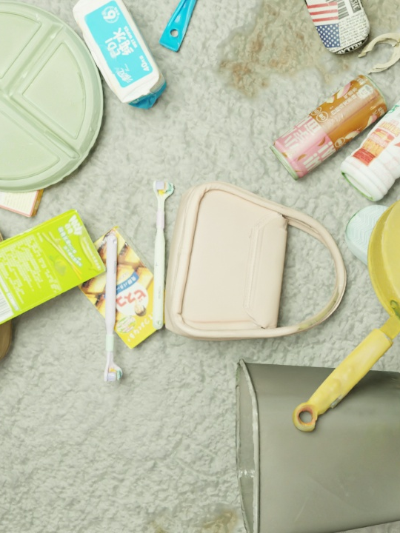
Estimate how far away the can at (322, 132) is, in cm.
84.8
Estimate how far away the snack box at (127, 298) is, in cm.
88.7
